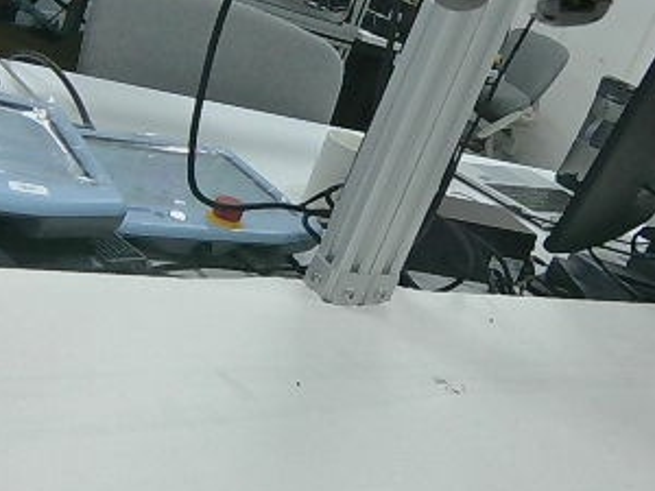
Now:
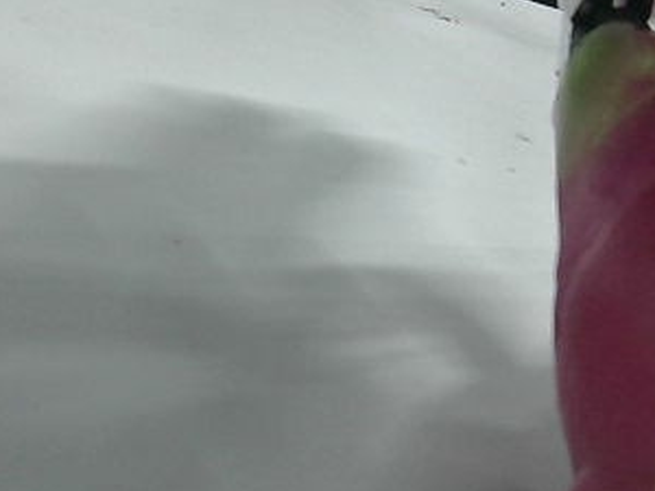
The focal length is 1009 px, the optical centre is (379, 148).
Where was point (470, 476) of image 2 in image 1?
out of view
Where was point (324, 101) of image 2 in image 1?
out of view
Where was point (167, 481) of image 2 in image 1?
out of view
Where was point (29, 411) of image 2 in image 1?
out of view
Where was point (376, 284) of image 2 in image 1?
out of view
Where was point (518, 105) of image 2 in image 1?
out of view
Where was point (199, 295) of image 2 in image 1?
out of view
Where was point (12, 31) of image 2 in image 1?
out of view
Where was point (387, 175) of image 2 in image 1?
out of view
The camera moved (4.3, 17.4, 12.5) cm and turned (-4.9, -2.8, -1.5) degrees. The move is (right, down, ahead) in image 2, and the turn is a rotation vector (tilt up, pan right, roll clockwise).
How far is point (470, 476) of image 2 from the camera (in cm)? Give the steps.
Match in image 1: out of view, so can't triangulate
Estimated depth ≈ 17.5 cm
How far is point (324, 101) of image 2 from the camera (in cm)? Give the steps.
Match in image 1: out of view, so can't triangulate
Estimated depth ≈ 33.2 cm
